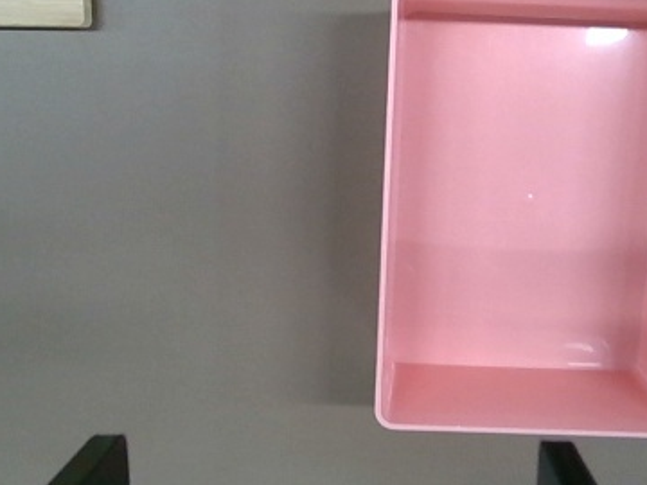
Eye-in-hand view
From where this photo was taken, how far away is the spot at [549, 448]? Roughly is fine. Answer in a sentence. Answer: The range from the camera to the spot at [549, 448] is 15 cm.
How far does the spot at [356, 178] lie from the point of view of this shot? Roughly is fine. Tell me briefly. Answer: The depth at the spot at [356, 178] is 58 cm.
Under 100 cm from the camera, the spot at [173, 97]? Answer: yes
